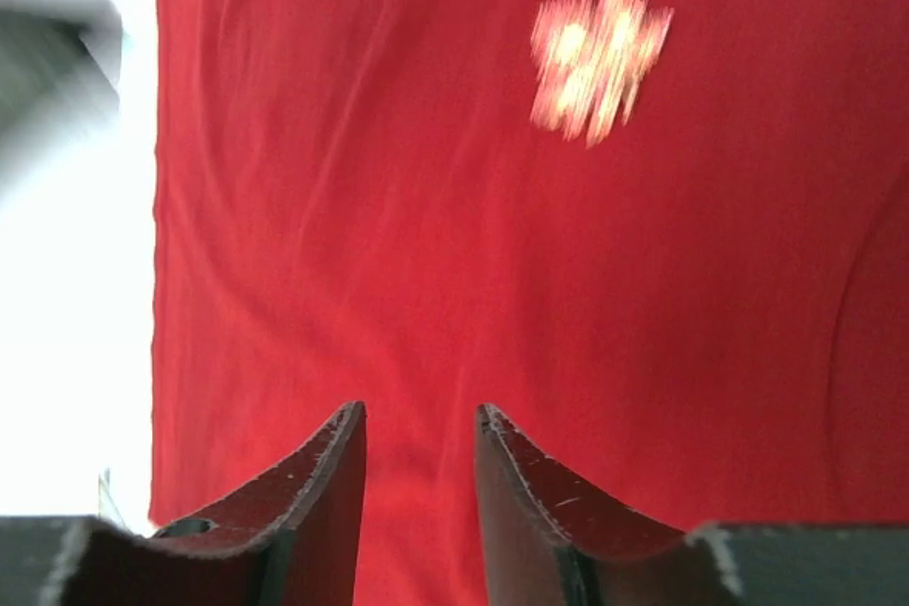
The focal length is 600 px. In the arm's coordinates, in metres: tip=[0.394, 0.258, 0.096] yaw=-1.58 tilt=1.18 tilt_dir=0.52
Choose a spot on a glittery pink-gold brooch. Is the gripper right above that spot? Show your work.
Glittery pink-gold brooch: at (596, 51)
Spot straight below the gripper: (592, 404)
Error right in the image ≈ 0.008 m
Error up in the image ≈ 0.111 m
Image right, in the arm's axes = (cos(yaw), sin(yaw)) = (cos(-1.58), sin(-1.58)) = (-0.009, -1.000)
Image up, in the arm's axes = (-sin(yaw), cos(yaw)) = (1.000, -0.009)
Move = error right × image right + error up × image up = 0.008 × (-0.009, -1.000) + 0.111 × (1.000, -0.009) = (0.111, -0.009) m
New position = tip + move = (0.394, 0.258) + (0.111, -0.009) = (0.505, 0.249) m
Distance to move = √(0.111² + (-0.009)²) = 0.111 m
Lined up (within 0.02 m)? 0.111 ≥ 0.02, so no
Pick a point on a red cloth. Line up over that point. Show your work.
Red cloth: at (674, 297)
Spot straight below the gripper: (592, 404)
Error right in the image ≈ 0.029 m
Error up in the image ≈ 0.032 m
Image right, in the arm's axes = (cos(yaw), sin(yaw)) = (cos(-1.58), sin(-1.58)) = (-0.009, -1.000)
Image up, in the arm's axes = (-sin(yaw), cos(yaw)) = (1.000, -0.009)
Move = error right × image right + error up × image up = 0.029 × (-0.009, -1.000) + 0.032 × (1.000, -0.009) = (0.032, -0.029) m
New position = tip + move = (0.394, 0.258) + (0.032, -0.029) = (0.426, 0.229) m
Distance to move = √(0.032² + (-0.029)²) = 0.043 m
Already lined up (within 0.02 m)? 0.043 ≥ 0.02, so no
